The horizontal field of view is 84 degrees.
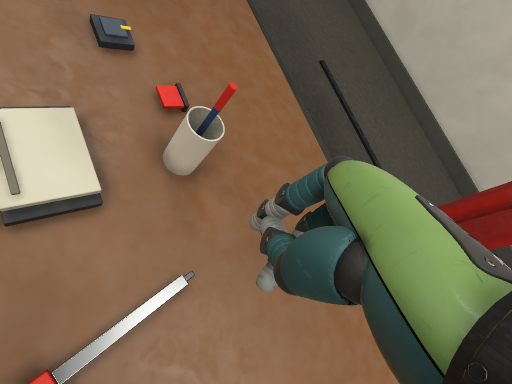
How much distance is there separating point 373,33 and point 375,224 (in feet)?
15.88

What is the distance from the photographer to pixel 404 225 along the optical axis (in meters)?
0.09

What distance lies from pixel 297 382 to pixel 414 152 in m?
3.49

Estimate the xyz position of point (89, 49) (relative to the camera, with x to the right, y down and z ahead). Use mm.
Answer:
(-325, -278, 557)

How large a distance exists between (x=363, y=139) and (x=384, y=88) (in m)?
1.36

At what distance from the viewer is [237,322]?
0.51 metres

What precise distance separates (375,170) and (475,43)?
4.39m

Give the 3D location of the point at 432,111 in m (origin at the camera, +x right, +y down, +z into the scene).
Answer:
(2.327, -1.061, 3.760)

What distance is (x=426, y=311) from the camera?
0.221 feet

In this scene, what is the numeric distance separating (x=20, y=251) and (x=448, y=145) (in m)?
4.35

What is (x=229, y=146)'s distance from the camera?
658 millimetres

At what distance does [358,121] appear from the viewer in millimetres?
2921

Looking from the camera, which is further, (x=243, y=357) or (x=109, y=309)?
(x=243, y=357)

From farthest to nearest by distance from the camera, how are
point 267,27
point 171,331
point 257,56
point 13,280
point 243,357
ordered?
point 267,27 > point 257,56 > point 243,357 > point 171,331 > point 13,280

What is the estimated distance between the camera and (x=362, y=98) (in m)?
3.19

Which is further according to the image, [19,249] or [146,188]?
[146,188]

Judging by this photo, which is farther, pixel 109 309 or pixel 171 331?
pixel 171 331

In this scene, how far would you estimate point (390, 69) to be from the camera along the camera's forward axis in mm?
3980

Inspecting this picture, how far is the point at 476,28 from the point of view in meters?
3.27

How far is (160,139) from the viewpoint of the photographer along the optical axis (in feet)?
1.85

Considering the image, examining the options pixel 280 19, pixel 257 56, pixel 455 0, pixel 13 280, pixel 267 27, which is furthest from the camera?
pixel 455 0

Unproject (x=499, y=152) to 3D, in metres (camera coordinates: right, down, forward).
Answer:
(2.853, -0.463, 3.342)

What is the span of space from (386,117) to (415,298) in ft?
12.16
